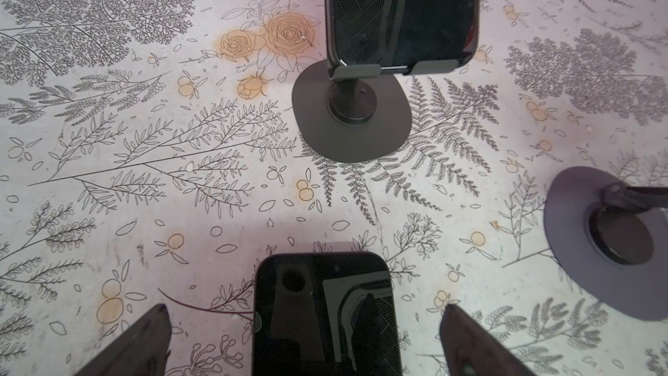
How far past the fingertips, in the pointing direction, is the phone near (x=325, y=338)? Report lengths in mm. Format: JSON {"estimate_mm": 22}
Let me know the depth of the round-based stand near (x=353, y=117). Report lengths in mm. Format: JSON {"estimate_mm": 182}
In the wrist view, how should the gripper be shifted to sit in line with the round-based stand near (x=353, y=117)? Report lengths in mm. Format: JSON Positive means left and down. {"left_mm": -29, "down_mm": -27}
